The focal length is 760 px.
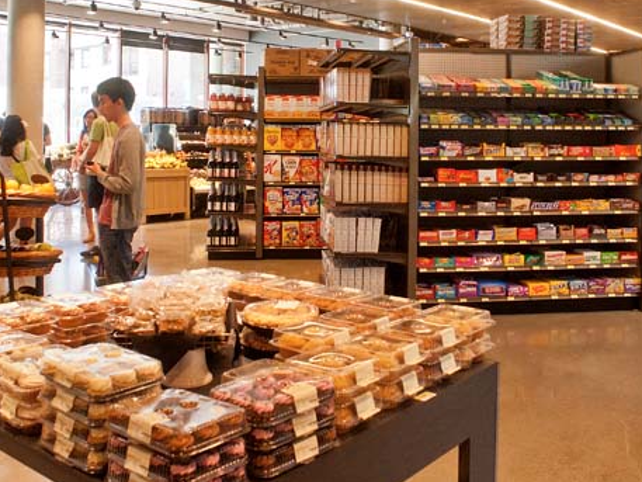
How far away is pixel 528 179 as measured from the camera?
262 inches

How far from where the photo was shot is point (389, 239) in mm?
6704

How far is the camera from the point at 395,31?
17.3 m

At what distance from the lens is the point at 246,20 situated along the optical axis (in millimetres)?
18885

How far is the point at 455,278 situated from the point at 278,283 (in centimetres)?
426

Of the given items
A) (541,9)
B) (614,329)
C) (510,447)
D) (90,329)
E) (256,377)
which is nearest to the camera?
(256,377)

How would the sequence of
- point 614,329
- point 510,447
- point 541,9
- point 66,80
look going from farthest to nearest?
point 66,80 → point 541,9 → point 614,329 → point 510,447

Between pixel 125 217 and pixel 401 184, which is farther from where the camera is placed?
pixel 401 184

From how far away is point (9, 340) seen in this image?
203 centimetres

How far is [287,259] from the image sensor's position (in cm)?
964

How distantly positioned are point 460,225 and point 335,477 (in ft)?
17.9

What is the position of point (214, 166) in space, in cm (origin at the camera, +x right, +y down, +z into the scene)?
(-137, -96, 979)

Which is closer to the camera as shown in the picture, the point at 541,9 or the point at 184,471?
the point at 184,471

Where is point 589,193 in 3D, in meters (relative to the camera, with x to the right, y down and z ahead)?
(2.57, -0.46, 7.22)

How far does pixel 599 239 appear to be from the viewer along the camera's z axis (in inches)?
268

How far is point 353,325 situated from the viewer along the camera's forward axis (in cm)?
223

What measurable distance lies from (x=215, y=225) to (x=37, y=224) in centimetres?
265

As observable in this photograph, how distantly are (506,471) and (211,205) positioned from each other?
6.81 m

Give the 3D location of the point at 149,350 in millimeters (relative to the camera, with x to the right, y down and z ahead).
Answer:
(-447, 286, 2002)

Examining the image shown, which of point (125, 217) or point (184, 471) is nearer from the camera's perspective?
point (184, 471)

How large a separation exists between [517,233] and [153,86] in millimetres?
15344

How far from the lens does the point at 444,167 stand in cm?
661

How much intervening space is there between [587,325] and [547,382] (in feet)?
5.86
